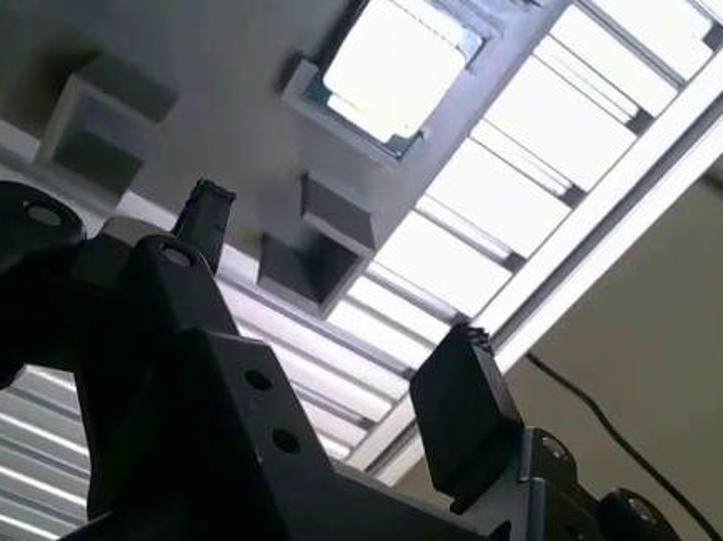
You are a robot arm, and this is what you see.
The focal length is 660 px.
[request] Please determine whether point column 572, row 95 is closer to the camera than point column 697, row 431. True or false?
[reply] true
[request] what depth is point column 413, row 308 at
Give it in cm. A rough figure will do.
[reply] 32
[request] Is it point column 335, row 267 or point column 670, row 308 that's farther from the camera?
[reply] point column 670, row 308
